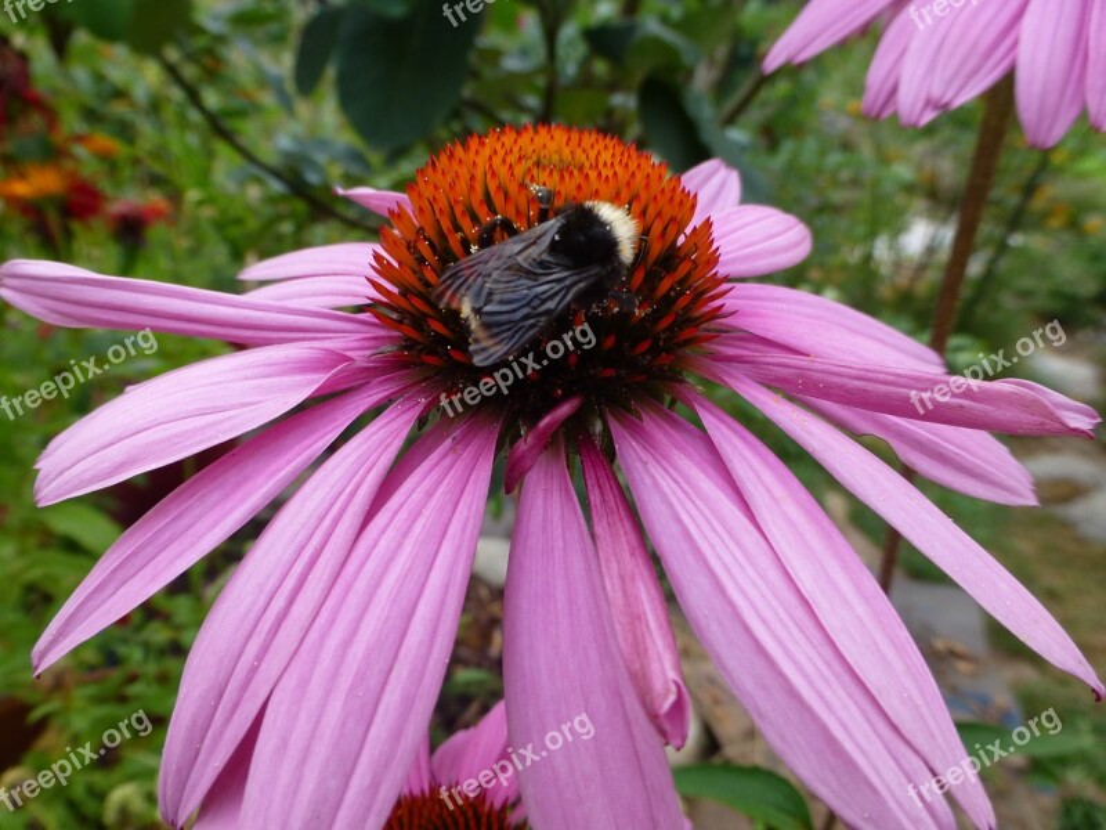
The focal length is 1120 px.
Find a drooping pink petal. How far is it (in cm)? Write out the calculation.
Position in the image: (201, 519)
Edges: (32, 655), (402, 375)
Size in the image = √((402 - 32)² + (655 - 375)²) = 464 px
Physical size ≈ 3.9 cm
Distance = focal length · physical size / size in the image = 1120 · 3.9 / 464 = 9.4 cm
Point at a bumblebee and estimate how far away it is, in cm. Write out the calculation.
Position in the image: (537, 273)
Edges: (462, 320), (631, 217)
Size in the image = √((631 - 462)² + (320 - 217)²) = 198 px
Physical size ≈ 1.8 cm
Distance = focal length · physical size / size in the image = 1120 · 1.8 / 198 = 10.2 cm
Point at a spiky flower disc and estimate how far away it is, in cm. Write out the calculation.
Position in the image: (508, 195)
Edges: (391, 220), (720, 309)
Size in the image = √((720 - 391)² + (309 - 220)²) = 341 px
Physical size ≈ 3.4 cm
Distance = focal length · physical size / size in the image = 1120 · 3.4 / 341 = 11.2 cm
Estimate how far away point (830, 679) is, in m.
0.079
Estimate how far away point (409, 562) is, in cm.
8.9
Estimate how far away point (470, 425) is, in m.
0.103
